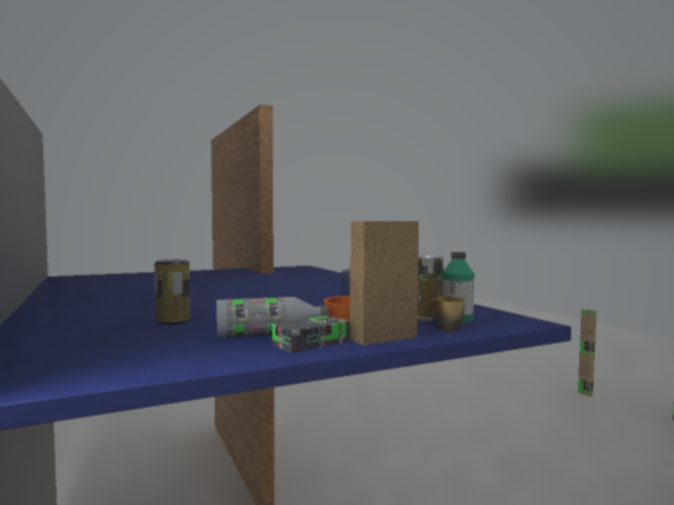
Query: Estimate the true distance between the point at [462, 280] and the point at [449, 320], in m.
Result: 0.120
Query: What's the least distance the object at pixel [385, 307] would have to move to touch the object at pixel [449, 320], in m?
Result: 0.061
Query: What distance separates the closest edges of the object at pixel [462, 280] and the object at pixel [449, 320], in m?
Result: 0.042
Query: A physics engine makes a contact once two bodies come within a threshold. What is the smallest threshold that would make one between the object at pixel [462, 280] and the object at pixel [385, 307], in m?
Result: 0.148
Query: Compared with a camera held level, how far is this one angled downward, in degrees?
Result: 4
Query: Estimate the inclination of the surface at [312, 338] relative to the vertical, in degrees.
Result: 0
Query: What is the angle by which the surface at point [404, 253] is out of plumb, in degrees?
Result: 0
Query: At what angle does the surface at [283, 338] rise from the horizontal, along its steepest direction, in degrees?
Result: 90
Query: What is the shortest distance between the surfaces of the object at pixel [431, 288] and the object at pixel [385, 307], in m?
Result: 0.101
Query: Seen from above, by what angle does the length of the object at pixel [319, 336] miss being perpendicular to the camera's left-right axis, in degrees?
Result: 52
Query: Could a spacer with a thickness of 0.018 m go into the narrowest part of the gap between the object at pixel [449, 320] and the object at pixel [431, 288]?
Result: Yes
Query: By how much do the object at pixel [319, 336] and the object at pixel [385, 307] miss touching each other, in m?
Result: 0.010
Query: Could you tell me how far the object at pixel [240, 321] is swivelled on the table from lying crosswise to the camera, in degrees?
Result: 15
